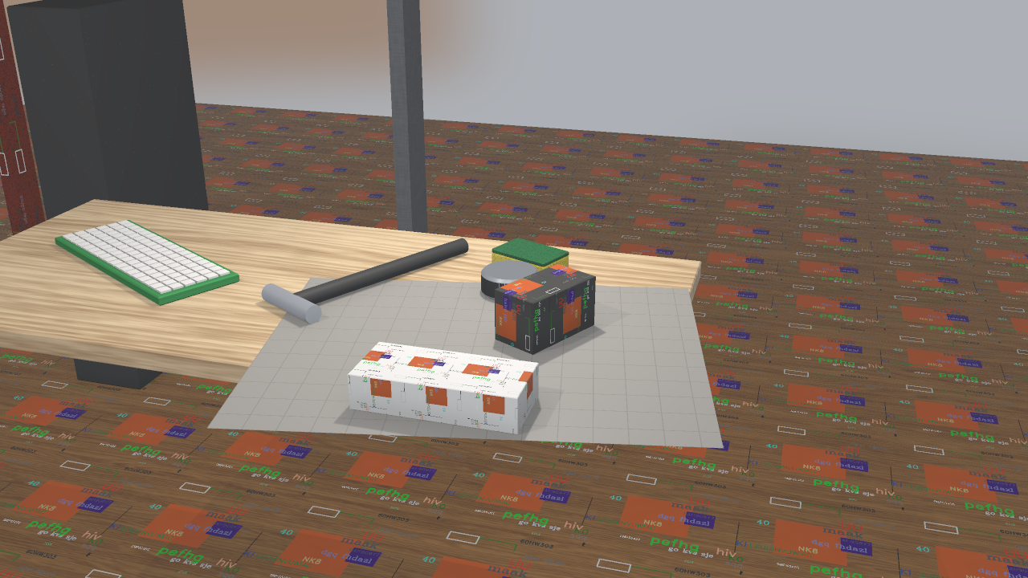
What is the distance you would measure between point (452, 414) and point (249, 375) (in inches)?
11.23

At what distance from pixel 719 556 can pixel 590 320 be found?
1.12 metres

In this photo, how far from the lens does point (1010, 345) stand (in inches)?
128.37

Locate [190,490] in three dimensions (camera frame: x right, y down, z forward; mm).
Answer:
(-807, 502, 2508)

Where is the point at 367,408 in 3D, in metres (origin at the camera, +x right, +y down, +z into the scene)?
(-0.169, 0.137, 1.156)

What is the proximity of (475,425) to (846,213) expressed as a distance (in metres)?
3.73

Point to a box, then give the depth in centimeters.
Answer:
(544, 308), 128.4 centimeters

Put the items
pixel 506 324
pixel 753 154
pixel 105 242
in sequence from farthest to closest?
pixel 753 154, pixel 105 242, pixel 506 324

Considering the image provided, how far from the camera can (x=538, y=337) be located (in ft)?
4.23

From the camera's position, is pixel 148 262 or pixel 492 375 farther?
pixel 148 262

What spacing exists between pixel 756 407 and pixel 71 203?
6.623 feet

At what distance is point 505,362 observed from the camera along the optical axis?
3.846ft

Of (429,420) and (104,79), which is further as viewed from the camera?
(104,79)

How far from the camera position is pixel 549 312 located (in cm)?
129.4

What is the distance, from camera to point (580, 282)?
1.33 meters

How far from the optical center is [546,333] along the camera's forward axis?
51.20 inches

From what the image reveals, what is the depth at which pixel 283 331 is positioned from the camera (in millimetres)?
1359

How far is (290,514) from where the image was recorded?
2.41 m
